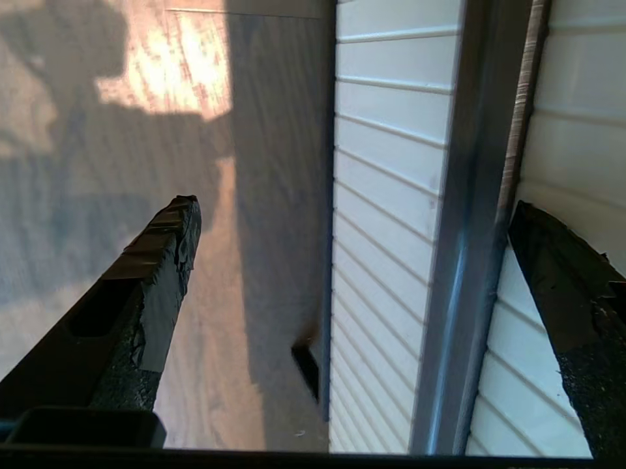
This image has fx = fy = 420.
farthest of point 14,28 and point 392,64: point 14,28
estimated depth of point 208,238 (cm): 39
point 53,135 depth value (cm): 32
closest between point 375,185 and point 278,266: point 375,185
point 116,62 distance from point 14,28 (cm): 7
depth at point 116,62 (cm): 32
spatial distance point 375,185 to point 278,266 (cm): 24
